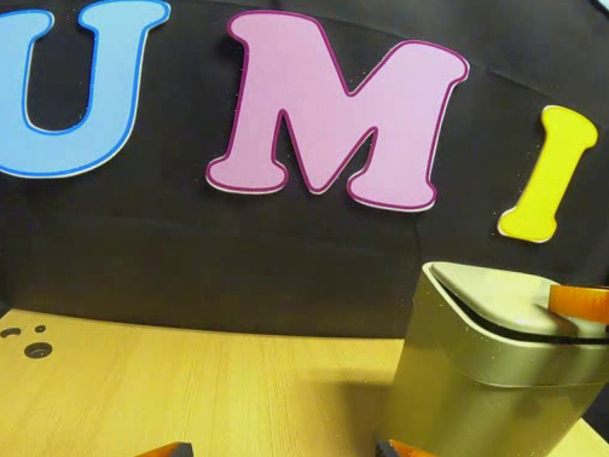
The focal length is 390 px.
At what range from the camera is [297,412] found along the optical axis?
502 mm

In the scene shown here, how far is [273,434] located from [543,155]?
0.664 meters

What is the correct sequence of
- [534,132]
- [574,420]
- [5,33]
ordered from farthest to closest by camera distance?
[534,132] → [5,33] → [574,420]

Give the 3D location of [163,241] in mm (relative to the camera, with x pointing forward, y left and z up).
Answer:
(567, 216, -18)

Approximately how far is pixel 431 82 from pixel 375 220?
258 millimetres

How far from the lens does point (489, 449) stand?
0.291m

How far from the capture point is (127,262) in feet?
1.896

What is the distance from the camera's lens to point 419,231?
60.2 centimetres

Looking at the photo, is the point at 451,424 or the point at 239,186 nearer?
the point at 451,424

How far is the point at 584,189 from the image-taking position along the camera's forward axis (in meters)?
0.619

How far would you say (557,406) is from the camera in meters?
0.275

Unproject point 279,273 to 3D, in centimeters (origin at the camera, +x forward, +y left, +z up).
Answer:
(62.2, 4.0, -8.3)

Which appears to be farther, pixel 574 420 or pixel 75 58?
pixel 75 58

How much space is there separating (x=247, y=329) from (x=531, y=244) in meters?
0.564

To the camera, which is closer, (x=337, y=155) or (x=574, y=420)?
(x=574, y=420)

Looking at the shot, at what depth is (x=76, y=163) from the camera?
474 millimetres

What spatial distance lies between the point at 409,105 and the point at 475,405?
1.465ft

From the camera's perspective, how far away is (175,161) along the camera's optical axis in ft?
1.682

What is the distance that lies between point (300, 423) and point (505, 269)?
48.0 cm

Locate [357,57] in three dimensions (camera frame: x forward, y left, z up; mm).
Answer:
(487, -75, 271)

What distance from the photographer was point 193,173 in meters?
0.525

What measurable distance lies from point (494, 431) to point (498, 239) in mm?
424

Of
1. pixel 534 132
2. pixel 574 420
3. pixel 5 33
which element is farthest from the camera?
pixel 534 132
